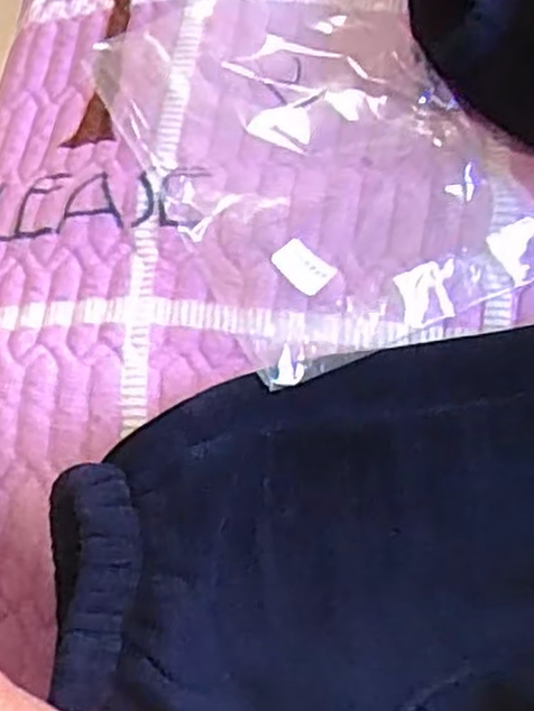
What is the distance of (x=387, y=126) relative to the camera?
48.1 cm

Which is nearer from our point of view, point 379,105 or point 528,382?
point 528,382

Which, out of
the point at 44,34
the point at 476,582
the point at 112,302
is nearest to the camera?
the point at 476,582

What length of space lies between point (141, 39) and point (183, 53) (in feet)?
0.086

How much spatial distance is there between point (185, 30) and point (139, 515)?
0.303 meters

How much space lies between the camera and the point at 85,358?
1.481 ft

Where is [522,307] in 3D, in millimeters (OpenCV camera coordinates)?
(133, -25, 459)

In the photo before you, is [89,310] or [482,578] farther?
[89,310]

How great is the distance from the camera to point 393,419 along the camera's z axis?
425 millimetres

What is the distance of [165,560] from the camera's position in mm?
353

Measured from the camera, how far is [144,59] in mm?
513

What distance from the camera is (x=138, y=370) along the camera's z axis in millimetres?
446

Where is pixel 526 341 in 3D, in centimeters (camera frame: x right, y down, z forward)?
(13.1, -0.7, 44.5)

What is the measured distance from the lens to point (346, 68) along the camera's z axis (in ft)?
1.586

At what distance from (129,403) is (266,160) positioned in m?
0.164

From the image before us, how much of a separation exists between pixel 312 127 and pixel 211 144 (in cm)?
5.8

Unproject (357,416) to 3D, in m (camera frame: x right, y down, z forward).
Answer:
(0.043, 0.029, 0.419)

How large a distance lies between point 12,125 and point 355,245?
25.3 cm

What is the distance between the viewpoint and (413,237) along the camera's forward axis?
18.25 inches

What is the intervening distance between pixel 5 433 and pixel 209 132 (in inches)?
8.02

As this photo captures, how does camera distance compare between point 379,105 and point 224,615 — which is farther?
point 379,105

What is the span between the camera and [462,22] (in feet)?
1.548

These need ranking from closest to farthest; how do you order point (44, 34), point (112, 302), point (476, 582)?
1. point (476, 582)
2. point (112, 302)
3. point (44, 34)
